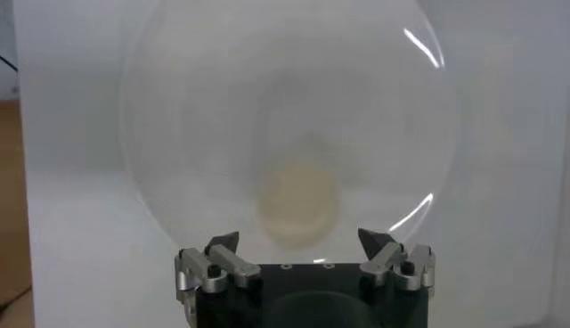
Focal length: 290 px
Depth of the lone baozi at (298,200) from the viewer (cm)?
29.1 cm
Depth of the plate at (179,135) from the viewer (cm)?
26.1 cm
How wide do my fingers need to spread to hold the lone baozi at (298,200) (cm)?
8.1 cm
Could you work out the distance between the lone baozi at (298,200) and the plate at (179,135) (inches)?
5.0 in
